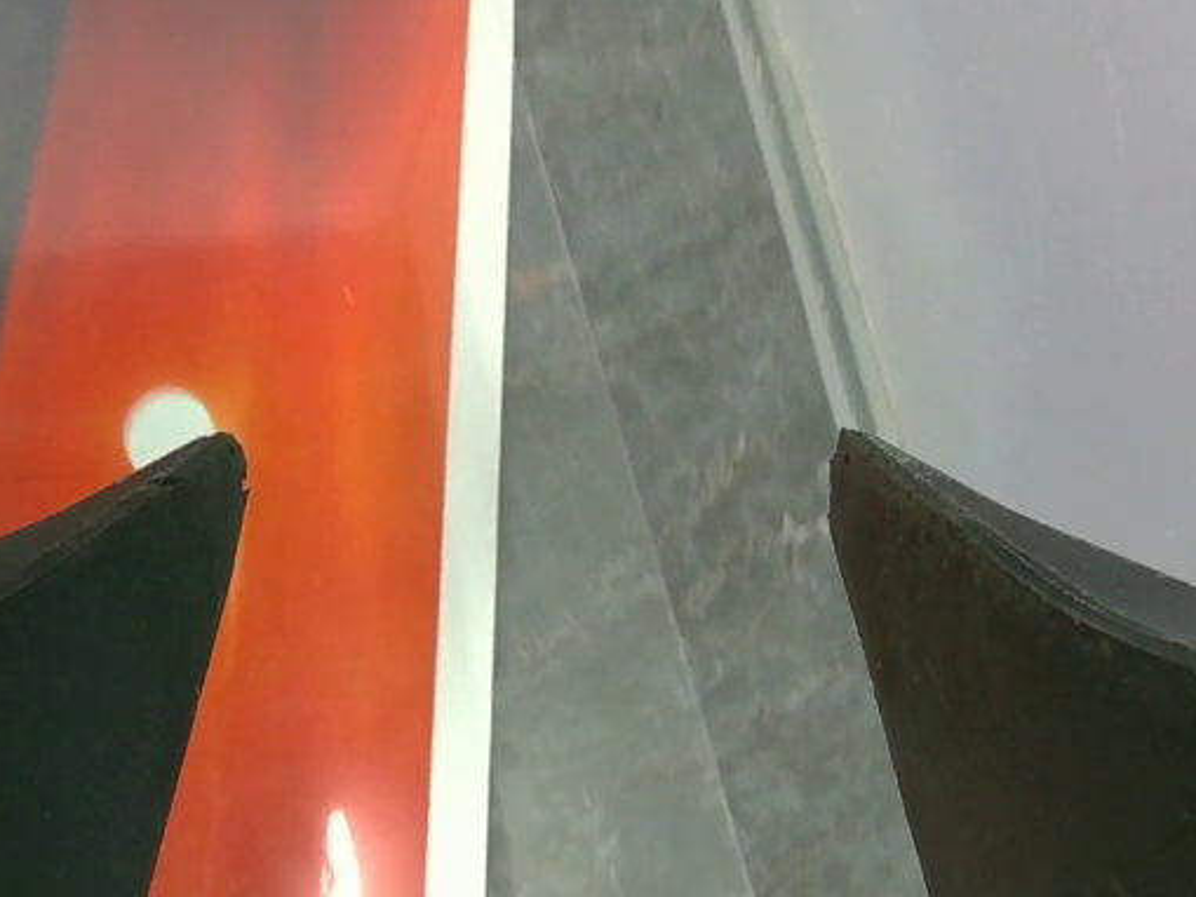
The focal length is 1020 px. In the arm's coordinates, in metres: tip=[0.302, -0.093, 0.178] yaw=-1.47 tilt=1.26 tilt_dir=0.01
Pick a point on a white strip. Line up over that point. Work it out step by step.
White strip: pixel (466, 625)
Going straight down, the gripper lands at: (388, 585)
Error right in the picture ≈ 0.024 m
Error up in the picture ≈ -0.010 m
Picture right, in the arm's axes = (cos(yaw), sin(yaw)) = (cos(-1.47), sin(-1.47)) = (0.101, -0.995)
Picture up, in the arm's axes = (-sin(yaw), cos(yaw)) = (0.995, 0.101)
Move = error right × picture right + error up × picture up = 0.024 × (0.101, -0.995) + (-0.010) × (0.995, 0.101) = (-0.008, -0.025) m
Goal = tip + move = (0.302, -0.093) + (-0.008, -0.025) = (0.294, -0.118) m
Distance to move = √((-0.008)² + (-0.025)²) = 0.026 m
Already lined up (within 0.02 m)? 0.026 ≥ 0.02, so no
